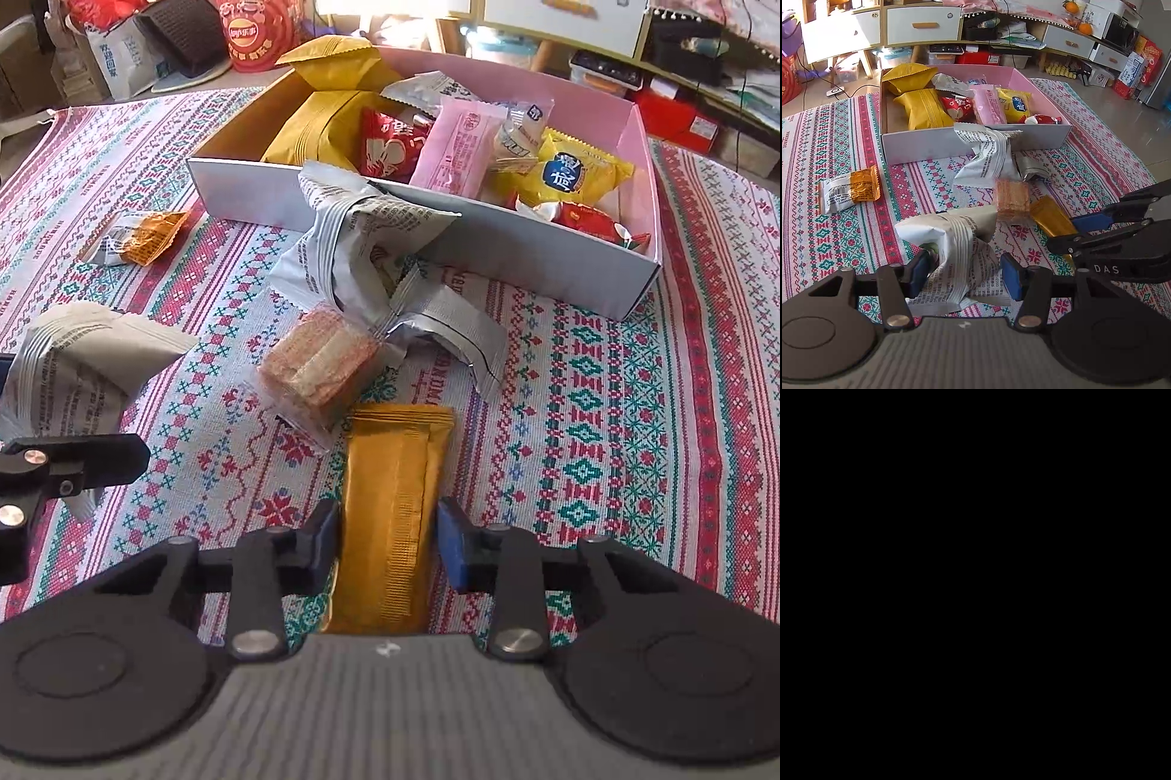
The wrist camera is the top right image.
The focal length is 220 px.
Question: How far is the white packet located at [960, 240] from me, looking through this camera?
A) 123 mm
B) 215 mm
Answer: A) 123 mm

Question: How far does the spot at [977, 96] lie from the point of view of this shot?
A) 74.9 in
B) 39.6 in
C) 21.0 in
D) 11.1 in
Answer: D) 11.1 in

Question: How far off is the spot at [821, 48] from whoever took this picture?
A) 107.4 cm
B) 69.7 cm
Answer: B) 69.7 cm

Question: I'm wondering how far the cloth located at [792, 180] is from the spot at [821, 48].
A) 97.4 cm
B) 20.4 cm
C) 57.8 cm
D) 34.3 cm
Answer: A) 97.4 cm

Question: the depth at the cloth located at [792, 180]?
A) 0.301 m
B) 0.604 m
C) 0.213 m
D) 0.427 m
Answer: C) 0.213 m

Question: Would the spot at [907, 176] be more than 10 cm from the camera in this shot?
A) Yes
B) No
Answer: A) Yes

